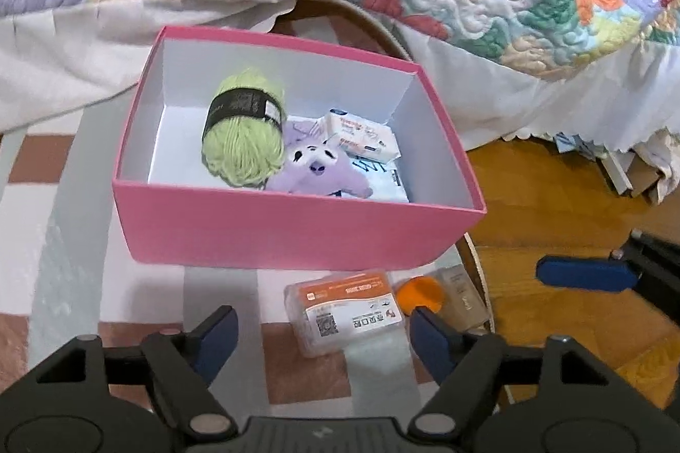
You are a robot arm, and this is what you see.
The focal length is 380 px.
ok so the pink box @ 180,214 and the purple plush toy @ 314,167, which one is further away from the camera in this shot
purple plush toy
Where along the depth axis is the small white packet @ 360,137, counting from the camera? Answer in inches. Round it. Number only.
15
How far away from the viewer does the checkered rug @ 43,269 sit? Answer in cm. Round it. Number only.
26
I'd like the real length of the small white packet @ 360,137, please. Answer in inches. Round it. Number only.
4
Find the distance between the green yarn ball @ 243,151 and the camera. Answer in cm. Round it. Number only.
33
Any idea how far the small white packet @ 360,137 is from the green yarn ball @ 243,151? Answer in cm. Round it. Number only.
13
